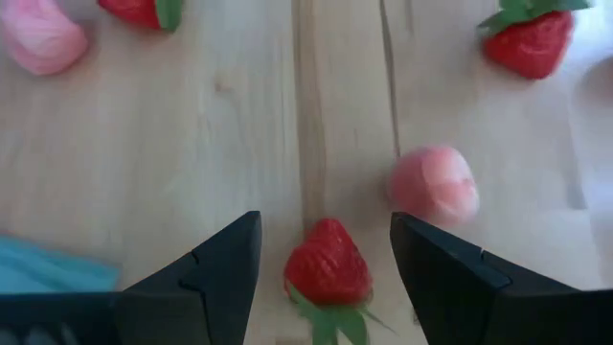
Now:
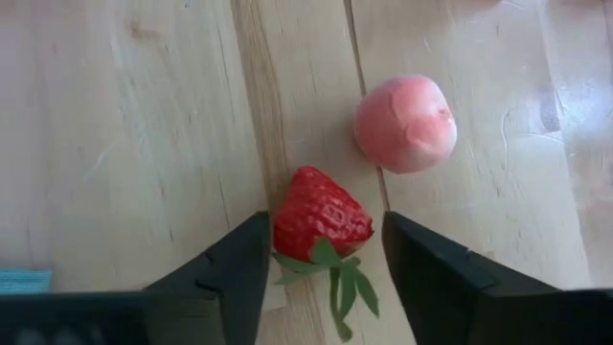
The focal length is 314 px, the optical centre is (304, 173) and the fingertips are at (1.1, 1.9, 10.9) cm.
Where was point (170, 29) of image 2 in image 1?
[244, 88]
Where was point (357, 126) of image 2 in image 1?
[388, 182]
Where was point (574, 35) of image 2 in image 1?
[601, 127]
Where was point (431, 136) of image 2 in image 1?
[454, 200]
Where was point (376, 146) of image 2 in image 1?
[403, 199]
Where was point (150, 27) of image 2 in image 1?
[229, 85]
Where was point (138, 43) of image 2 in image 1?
[218, 96]
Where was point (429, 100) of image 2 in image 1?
[455, 169]
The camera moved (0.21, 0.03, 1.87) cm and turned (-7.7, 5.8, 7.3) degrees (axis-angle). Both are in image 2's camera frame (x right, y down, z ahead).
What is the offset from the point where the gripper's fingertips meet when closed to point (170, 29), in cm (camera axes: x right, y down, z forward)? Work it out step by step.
Same point in image 1: (244, 88)
Lens distortion: small
With the camera's turn undone = (244, 88) rotated by (7.7, -5.8, -7.3) degrees = (193, 49)
Disparity in x = 193 - 170 = 23 px
Pixels from centre = 193 - 304 = -111 px
Depth = (focal length * move right - pixels from centre * move ahead) / disparity = (314 * 0.21 - (-111) * 1.87) / 23 = (65.94 - (-207.57)) / 23 = 273.51 / 23 = 11.9 cm
Right of the camera = (x - centre x) * depth / focal length = (170 - 304) * 11.9 / 314 = -5.1 cm
Down from the camera = (y - centre y) * depth / focal length = (29 - 173) * 11.9 / 314 = -5.5 cm
From the fingertips = (right, down, depth) - fingertips = (-5.1, -5.5, 11.9) - (1.1, 1.9, 10.9) = (-6.2, -7.4, 1.0) cm
Is that point where the fingertips would close? no
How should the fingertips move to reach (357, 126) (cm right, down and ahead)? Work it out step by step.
Same point in image 1: (388, 182)
Lens distortion: small
With the camera's turn undone = (388, 182) rotated by (7.7, -5.8, -7.3) degrees = (353, 131)
Disparity in y = 131 - 126 = 5 px, too small to triangulate
Depth by eye ~ 10.8 cm
Right of the camera = (x - centre x) * depth / focal length = (357 - 304) * 10.8 / 314 = 1.8 cm
Down from the camera = (y - centre y) * depth / focal length = (126 - 173) * 10.8 / 314 = -1.6 cm
From the fingertips = (right, down, depth) - fingertips = (1.8, -1.6, 10.8) - (1.1, 1.9, 10.9) = (0.7, -3.5, -0.1) cm
Is that point where the fingertips would close? no
